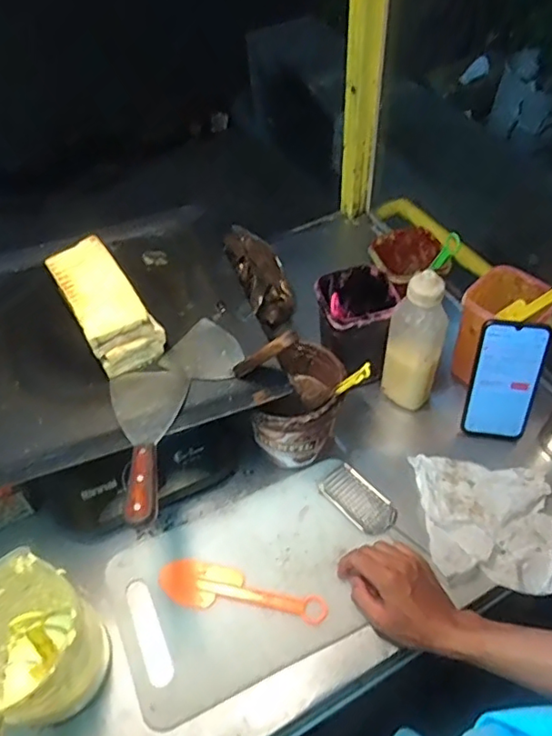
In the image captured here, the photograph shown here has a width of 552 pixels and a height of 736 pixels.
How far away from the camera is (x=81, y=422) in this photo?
0.640 metres

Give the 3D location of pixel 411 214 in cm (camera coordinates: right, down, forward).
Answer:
(26.1, -29.5, 108.5)

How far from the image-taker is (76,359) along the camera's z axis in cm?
69.2

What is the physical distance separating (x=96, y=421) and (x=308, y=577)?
300 millimetres

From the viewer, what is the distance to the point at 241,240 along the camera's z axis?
0.995 meters

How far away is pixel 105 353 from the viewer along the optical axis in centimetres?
65.6

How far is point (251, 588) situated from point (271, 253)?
1.874ft

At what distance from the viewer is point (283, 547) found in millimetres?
682

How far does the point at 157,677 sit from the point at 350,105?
85.9cm

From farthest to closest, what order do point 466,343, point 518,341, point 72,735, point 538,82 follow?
point 538,82 > point 466,343 > point 518,341 > point 72,735

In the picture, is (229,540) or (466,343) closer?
(229,540)

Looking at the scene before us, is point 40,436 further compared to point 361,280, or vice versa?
point 361,280

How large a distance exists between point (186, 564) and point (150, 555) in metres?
0.047

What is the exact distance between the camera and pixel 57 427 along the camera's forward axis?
0.638 meters

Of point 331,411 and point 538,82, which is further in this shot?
point 538,82

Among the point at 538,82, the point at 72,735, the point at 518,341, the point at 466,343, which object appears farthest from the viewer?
the point at 538,82

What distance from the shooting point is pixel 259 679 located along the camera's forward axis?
23.52 inches

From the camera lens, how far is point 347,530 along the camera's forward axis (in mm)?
680

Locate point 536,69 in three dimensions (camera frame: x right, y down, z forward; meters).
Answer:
(0.989, -1.136, 2.139)

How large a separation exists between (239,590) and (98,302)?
37.4cm

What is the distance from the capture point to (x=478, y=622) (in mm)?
566

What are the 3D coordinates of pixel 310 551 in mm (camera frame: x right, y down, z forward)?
(41, 218, 671)

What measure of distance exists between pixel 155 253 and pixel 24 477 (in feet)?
1.208
